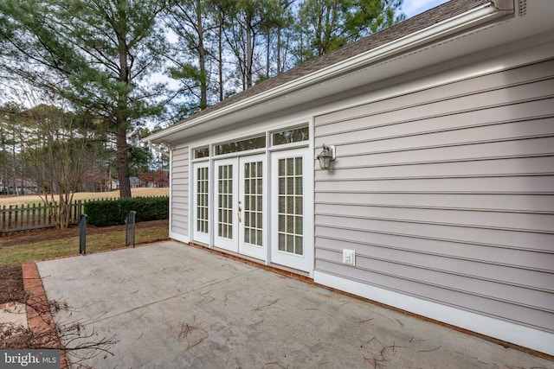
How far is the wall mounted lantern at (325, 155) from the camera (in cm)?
319.1
